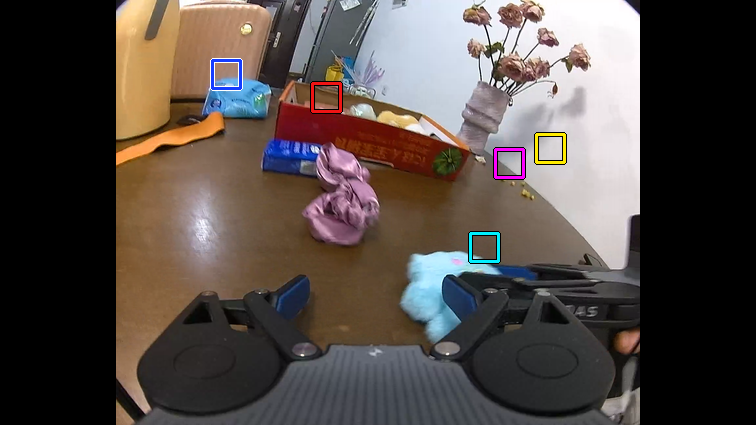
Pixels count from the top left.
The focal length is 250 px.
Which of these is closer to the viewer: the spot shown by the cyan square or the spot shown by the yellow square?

spot shown by the cyan square

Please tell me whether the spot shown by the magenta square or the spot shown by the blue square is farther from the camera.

spot shown by the magenta square

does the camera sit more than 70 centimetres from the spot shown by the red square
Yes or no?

no

